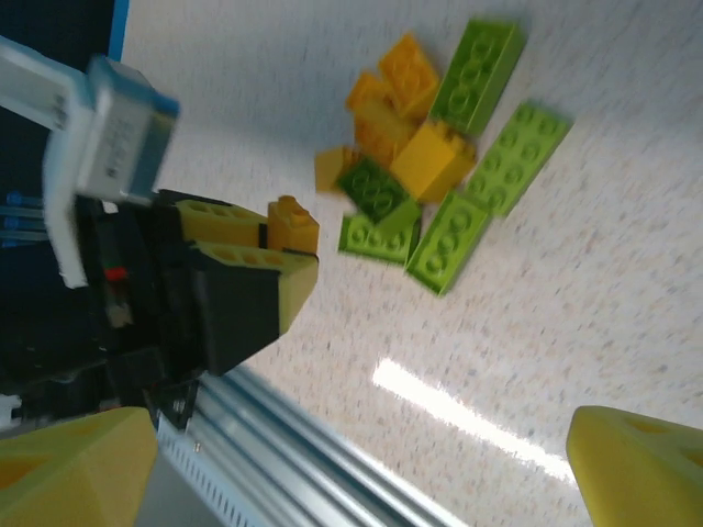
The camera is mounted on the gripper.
### If you spun the picture half a turn, which of the lime brick at pixel (535, 131) or the bigger green brick at pixel (489, 49) would sit lower in the frame?
the bigger green brick

### If you ran np.flipud on the photo, which side would the lime brick at pixel (535, 131) appear on, left or right?
right

### Suppose the lime brick at pixel (535, 131) and the orange lego at pixel (406, 68) trade spots. Would the lime brick at pixel (535, 131) then be the one farther left in the image?
yes

